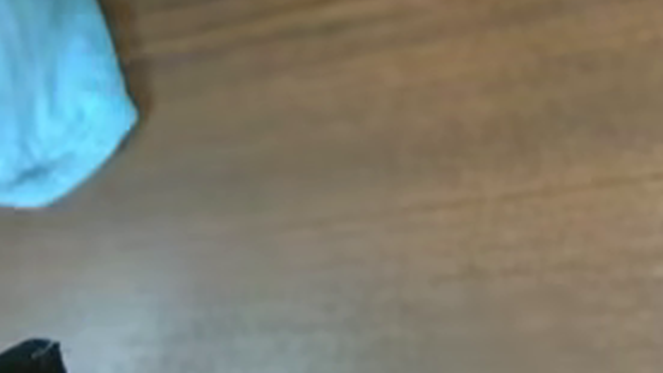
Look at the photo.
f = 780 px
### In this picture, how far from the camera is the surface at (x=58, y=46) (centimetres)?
30.0

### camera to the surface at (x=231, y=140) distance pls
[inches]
11.7

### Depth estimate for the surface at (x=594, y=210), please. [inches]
9.8

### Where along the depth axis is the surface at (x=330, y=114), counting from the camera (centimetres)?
27.8

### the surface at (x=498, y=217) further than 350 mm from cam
No

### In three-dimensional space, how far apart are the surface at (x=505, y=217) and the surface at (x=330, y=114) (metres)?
0.071

